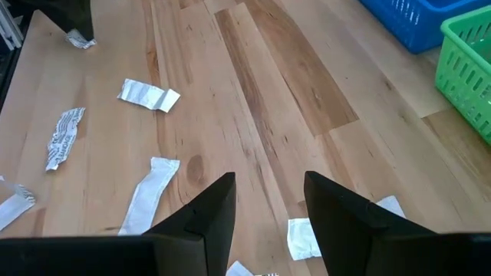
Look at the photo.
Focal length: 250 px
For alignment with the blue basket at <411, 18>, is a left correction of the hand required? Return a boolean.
false
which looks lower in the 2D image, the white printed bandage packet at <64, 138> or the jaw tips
The jaw tips are lower in the 2D image.
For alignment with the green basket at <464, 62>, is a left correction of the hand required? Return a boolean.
false
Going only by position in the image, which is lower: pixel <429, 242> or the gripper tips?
Pixel <429, 242> is lower in the image.
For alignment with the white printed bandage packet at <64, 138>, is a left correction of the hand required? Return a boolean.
true
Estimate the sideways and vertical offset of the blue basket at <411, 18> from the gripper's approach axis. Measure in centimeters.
It's 12.8 centimeters right and 7.8 centimeters up in the gripper's frame.
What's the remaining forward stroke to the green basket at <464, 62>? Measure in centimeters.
About 8.3 centimeters.
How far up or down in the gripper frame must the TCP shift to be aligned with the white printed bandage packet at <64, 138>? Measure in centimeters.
It's 4.3 centimeters down in the gripper's frame.
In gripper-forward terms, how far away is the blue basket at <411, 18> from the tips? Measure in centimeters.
Around 14.1 centimeters forward.
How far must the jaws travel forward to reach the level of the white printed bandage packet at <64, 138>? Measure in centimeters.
That'd be 16.6 centimeters.
